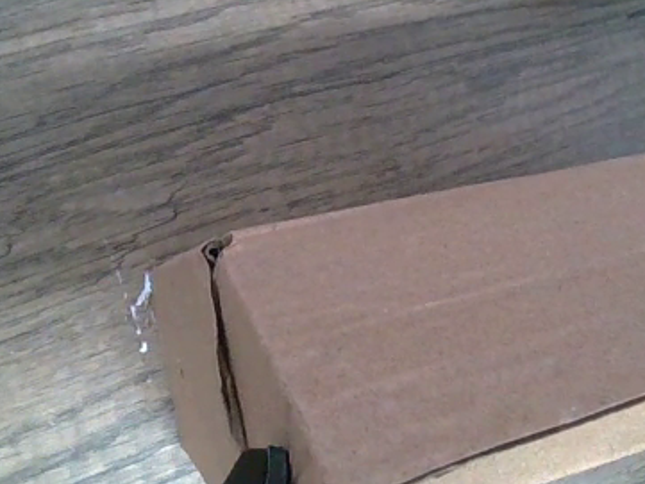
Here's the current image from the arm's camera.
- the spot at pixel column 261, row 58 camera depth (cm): 20.8
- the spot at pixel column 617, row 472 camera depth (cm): 24.0
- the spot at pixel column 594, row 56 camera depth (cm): 24.8
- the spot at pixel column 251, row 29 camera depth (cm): 20.8
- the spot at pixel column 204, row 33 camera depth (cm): 20.3
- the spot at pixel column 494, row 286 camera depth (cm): 10.9
